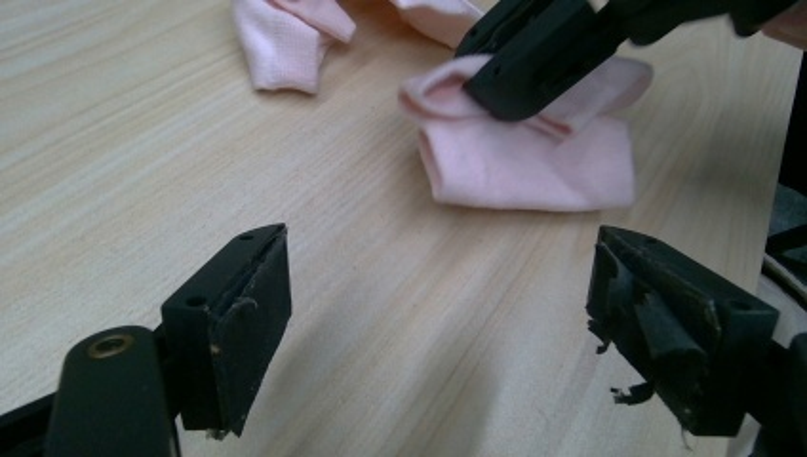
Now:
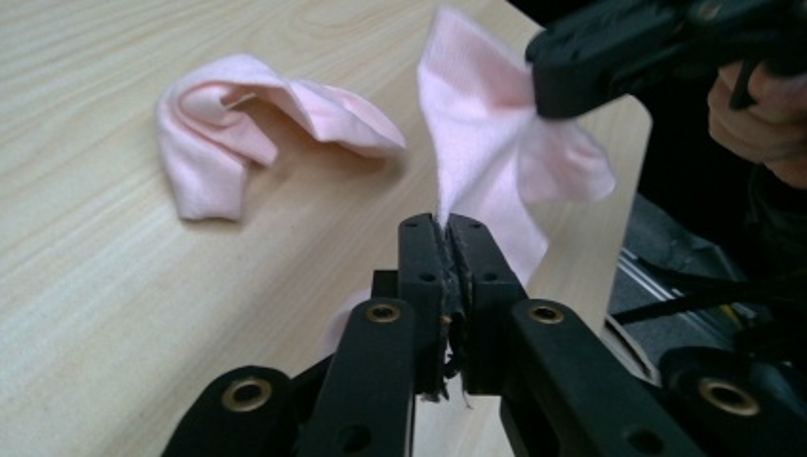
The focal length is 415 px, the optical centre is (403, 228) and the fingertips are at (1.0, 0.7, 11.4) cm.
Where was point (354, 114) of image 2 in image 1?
out of view
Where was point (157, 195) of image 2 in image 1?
[232, 71]
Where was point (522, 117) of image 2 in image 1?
out of view
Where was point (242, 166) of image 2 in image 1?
[318, 36]
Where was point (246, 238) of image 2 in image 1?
[322, 114]
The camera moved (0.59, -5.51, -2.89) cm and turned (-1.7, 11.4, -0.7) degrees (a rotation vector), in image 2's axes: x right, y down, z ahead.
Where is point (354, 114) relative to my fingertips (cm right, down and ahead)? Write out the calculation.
In image 1: out of view, so can't triangulate
Depth by eye ≈ 20.5 cm
Right of the camera = (x - centre x) · depth / focal length = (354 - 403) · 20.5 / 415 = -2.4 cm
Down from the camera = (y - centre y) · depth / focal length = (114 - 228) · 20.5 / 415 = -5.6 cm
Offset = (right, down, depth) - fingertips = (-2.4, -5.6, 20.5) - (1.0, 0.7, 11.4) = (-3.4, -6.3, 9.1) cm
Between the fingers? no
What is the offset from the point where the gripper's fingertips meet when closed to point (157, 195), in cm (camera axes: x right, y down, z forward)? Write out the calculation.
In image 1: (232, 71)
Lens distortion: small
Corrected for the turn = (232, 71) rotated by (1.7, -11.4, 0.7) degrees = (125, 35)
Disparity in y = 35 - 195 = -160 px
Pixels from centre = 35 - 228 = -193 px
Depth = (focal length · move down - pixels from centre · move ahead) / disparity = (415 · (-5.51) - (-193) · (-2.89)) / (-160) = (-2286.65 - 557.77) / (-160) = -2844.42 / (-160) = 17.8 cm
Right of the camera ≈ -10.7 cm
Down from the camera ≈ -1.5 cm
Offset = (right, down, depth) - fingertips = (-10.7, -1.5, 17.8) - (1.0, 0.7, 11.4) = (-11.7, -2.2, 6.4) cm
Between the fingers? no
